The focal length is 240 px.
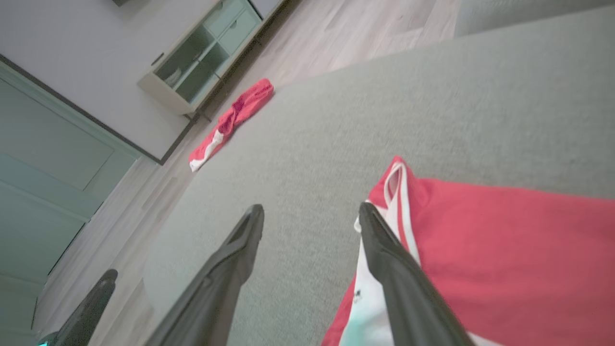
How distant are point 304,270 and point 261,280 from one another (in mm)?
55

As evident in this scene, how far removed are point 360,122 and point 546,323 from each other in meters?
0.219

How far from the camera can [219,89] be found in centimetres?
217.6

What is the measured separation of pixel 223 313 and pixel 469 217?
127 millimetres

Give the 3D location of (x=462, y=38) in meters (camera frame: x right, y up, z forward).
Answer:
(0.176, 0.175, 0.261)

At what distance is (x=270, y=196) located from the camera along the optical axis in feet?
0.939

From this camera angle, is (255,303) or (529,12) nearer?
(255,303)

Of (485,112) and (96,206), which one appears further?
(96,206)

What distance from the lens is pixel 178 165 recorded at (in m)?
1.759

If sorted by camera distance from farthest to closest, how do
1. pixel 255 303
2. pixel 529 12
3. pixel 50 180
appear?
1. pixel 50 180
2. pixel 529 12
3. pixel 255 303

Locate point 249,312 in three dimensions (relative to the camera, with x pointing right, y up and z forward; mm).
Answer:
(-57, -116, 227)

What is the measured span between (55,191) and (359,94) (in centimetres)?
304.9

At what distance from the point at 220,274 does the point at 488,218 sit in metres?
0.131

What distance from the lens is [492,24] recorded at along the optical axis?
333 millimetres

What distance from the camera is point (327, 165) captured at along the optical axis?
10.03 inches

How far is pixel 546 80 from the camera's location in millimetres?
169

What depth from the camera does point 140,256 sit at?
1.320 metres

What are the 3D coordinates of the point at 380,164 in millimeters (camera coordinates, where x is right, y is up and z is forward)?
(66, 25, 213)

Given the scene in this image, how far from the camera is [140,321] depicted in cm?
100.1

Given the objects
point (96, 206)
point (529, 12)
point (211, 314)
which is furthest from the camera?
point (96, 206)

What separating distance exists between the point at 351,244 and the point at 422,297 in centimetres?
12.8

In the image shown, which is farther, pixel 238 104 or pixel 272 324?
pixel 238 104

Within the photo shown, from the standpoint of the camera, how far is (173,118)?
1.937 meters
